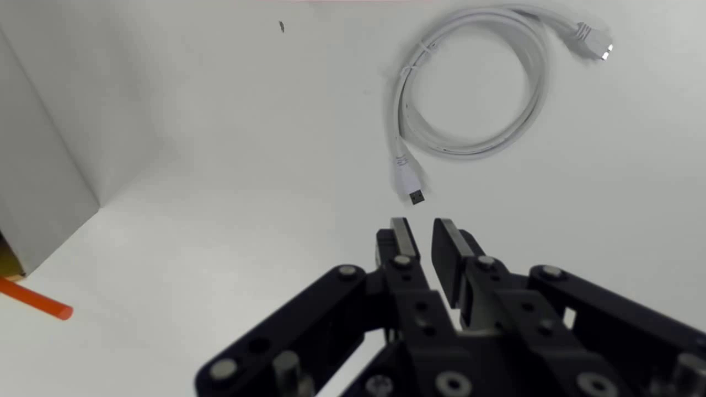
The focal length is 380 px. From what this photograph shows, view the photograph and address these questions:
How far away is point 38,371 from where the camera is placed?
40.9cm

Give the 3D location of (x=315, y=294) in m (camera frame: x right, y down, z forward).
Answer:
(-0.009, 0.028, 0.109)

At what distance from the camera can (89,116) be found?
29.5 cm

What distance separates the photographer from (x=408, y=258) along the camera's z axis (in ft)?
0.42

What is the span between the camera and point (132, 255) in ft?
1.16

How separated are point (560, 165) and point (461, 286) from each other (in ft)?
0.89

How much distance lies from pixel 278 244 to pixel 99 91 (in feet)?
0.63

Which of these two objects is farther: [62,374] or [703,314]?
[703,314]

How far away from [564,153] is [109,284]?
0.45m

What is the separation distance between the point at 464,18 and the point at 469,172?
128 millimetres

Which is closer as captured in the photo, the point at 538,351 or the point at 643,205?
the point at 538,351

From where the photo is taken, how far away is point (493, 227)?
14.66 inches

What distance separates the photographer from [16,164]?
24.7cm

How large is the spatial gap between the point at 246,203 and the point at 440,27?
21.7cm

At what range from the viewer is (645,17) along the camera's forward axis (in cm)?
29.5

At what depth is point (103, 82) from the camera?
0.28 meters

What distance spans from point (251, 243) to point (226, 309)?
8.6cm

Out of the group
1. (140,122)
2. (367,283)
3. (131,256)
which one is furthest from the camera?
(131,256)

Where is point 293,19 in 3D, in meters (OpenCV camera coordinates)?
(-0.040, -0.131, 0.276)

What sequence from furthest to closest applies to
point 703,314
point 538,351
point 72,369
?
point 703,314 → point 72,369 → point 538,351

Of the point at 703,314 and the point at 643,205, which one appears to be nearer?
the point at 643,205

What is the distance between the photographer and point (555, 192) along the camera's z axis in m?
0.36

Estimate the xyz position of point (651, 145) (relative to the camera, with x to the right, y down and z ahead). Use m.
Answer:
(0.277, -0.048, 0.345)
